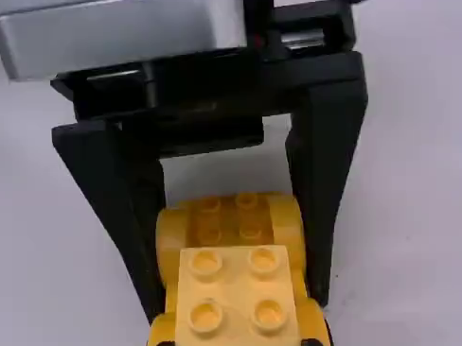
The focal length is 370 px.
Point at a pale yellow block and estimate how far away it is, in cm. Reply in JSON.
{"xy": [238, 334], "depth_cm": 9.5}
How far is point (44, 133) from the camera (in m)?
0.237
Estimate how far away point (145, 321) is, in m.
0.157
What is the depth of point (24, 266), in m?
0.179
